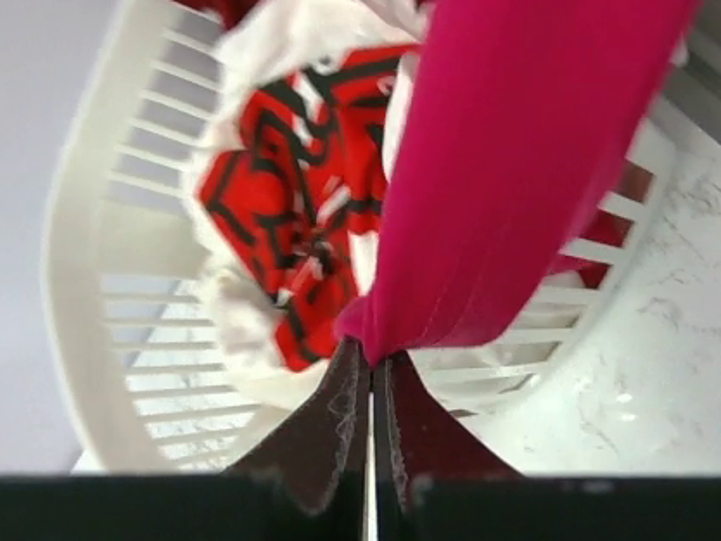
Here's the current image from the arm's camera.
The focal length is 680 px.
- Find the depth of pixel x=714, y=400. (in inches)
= 11.3
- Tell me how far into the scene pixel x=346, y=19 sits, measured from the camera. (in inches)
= 13.5
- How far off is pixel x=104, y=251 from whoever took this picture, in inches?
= 19.1
